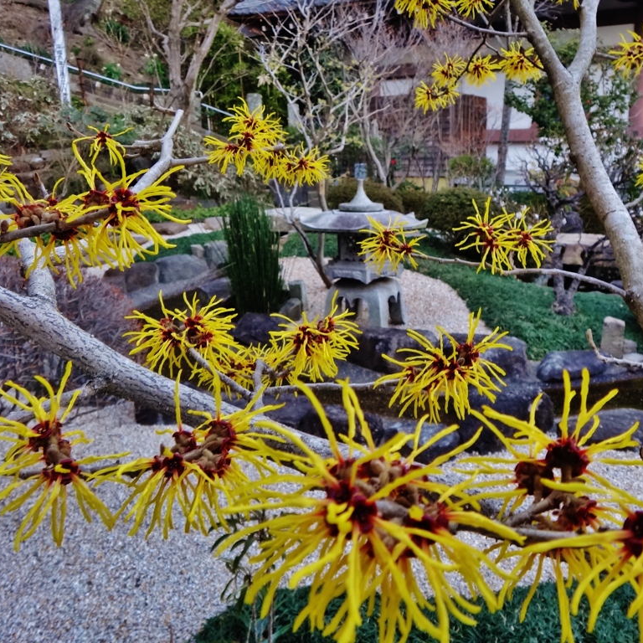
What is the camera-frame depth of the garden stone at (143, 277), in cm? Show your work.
Edges: (124, 281), (158, 269)
True size across the line of sight: about 29.6 cm
Apparent size = sqrt((158 - 124)^2 + (281 - 269)^2) = 36 px
Focal length: about 560 px
Distance = focal length * true size / apparent size = 560 * 29.6 / 36 = 460.4 cm
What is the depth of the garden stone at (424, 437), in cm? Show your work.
Edges: (383, 436), (459, 444)
True size across the line of sight: about 33.7 cm
Apparent size = sqrt((459 - 383)^2 + (444 - 436)^2) = 76 px
Distance = focal length * true size / apparent size = 560 * 33.7 / 76 = 248.3 cm
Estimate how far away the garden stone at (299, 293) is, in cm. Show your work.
Edges: (299, 279), (303, 310)
True size across the line of sight: about 23.2 cm
Apparent size = sqrt((303 - 299)^2 + (310 - 279)^2) = 31 px
Distance = focal length * true size / apparent size = 560 * 23.2 / 31 = 419.1 cm
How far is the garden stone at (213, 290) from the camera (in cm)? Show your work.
Edges: (198, 290), (232, 290)
True size across the line of sight: about 26.0 cm
Apparent size = 232 - 198 = 34 px
Distance = focal length * true size / apparent size = 560 * 26.0 / 34 = 428.2 cm
